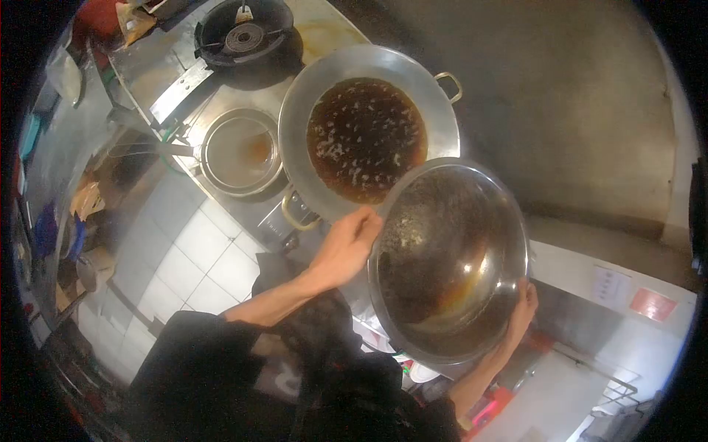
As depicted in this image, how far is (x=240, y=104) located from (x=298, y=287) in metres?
0.570

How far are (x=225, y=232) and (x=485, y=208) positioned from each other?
4.124ft

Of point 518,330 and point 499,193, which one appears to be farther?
point 499,193

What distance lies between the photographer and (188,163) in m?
0.534

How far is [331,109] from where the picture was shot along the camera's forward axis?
0.500 metres

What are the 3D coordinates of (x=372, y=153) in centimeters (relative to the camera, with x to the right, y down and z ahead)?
(3.2, -15.7, 56.1)

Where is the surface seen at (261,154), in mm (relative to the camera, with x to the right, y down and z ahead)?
(-279, -172, 586)

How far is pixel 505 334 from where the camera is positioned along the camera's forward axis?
350 millimetres

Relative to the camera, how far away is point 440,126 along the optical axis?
21.91 inches

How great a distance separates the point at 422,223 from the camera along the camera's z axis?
39.4 cm

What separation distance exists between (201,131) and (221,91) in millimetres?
145

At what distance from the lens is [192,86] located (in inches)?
17.26

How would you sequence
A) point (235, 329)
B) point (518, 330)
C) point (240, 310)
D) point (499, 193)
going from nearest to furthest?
point (235, 329) → point (240, 310) → point (518, 330) → point (499, 193)

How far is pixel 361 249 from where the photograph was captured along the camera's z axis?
27.8cm

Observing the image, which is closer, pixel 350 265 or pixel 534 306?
pixel 350 265

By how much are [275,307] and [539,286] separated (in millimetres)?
1287

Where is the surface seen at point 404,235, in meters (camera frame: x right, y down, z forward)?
(0.076, 0.034, 0.383)

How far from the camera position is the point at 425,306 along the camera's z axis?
42.0 cm

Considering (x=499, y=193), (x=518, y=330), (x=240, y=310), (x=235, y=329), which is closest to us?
(x=235, y=329)

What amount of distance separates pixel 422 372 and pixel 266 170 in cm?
157.0

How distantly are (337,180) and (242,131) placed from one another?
12.68 inches

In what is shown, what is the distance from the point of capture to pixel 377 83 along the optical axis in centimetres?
52.6
